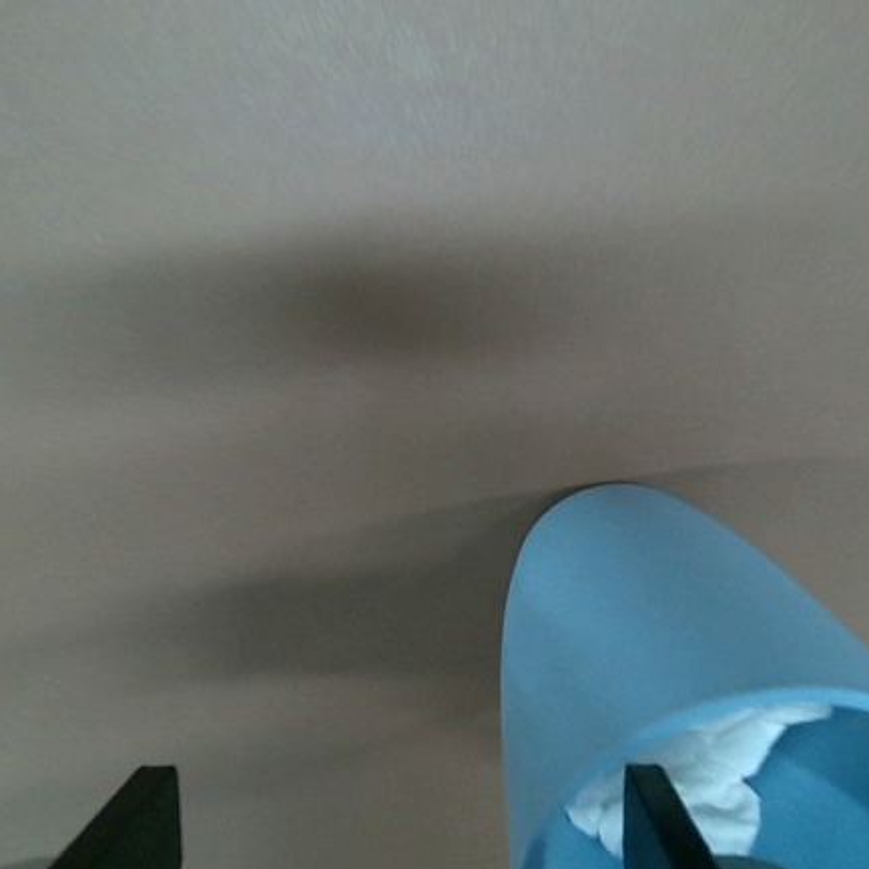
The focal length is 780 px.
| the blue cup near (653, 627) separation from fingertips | 6.4 centimetres |
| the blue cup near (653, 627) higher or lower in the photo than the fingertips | higher |
